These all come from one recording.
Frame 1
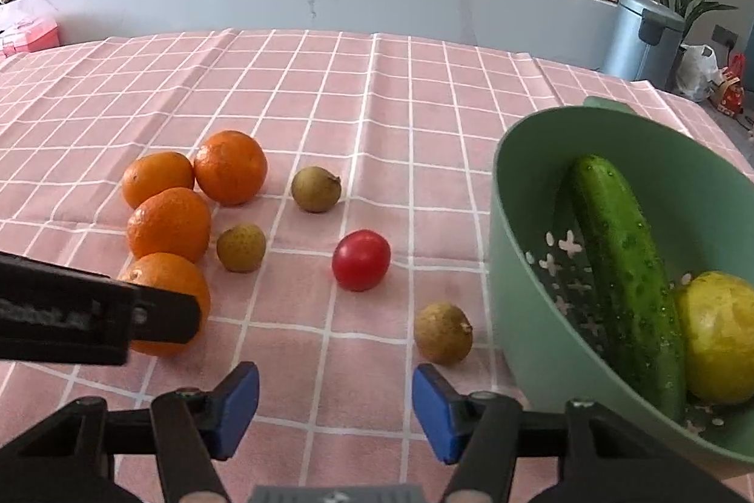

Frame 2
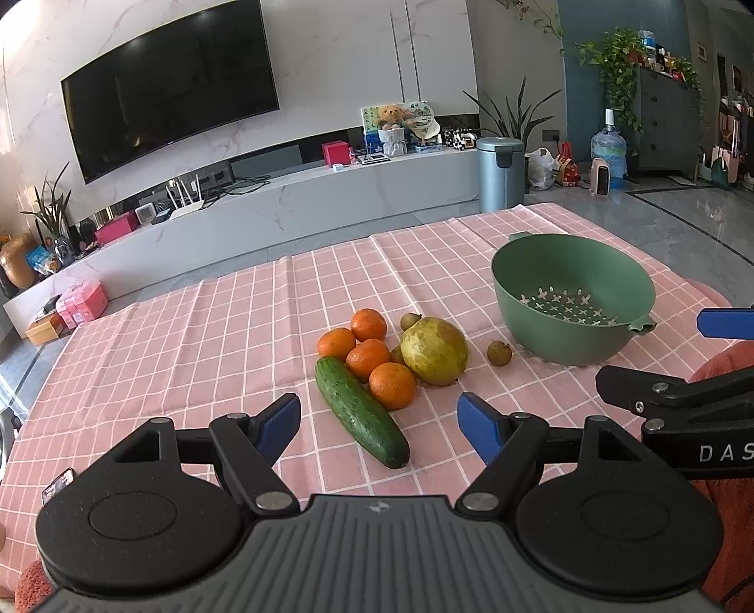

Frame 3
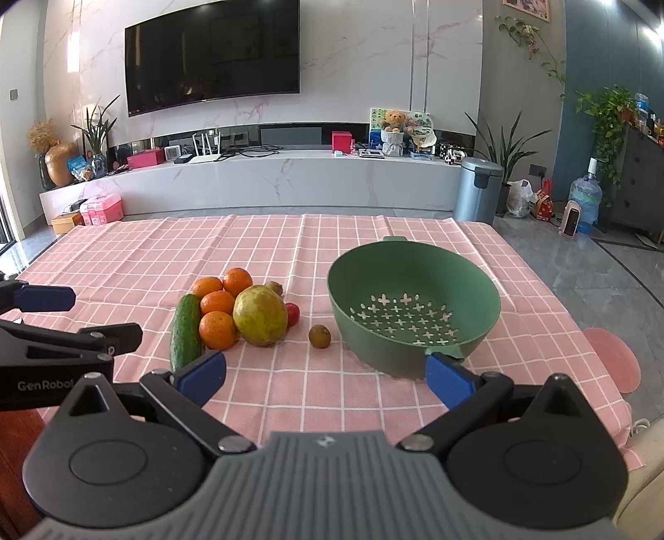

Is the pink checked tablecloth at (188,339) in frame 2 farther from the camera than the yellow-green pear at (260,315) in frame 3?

yes

